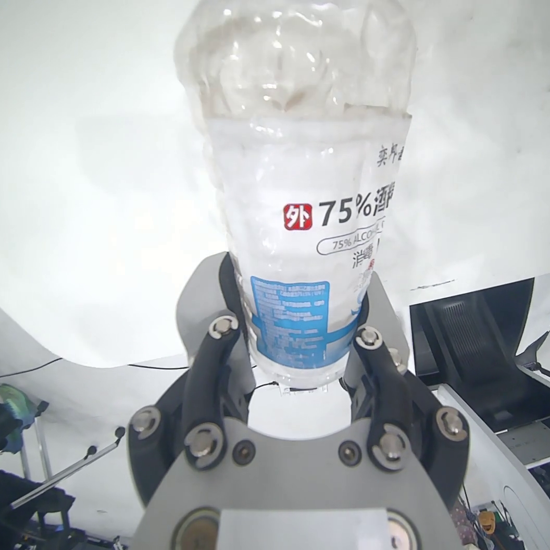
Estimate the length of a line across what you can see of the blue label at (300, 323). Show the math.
Real size ≈ 4.2 cm
Endpoints: (253, 321), (355, 327)
Size in the image = sqrt((355 - 253)^2 + (327 - 321)^2) = 102 px
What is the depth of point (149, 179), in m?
0.144
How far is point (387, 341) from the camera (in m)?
0.096
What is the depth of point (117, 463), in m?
1.772
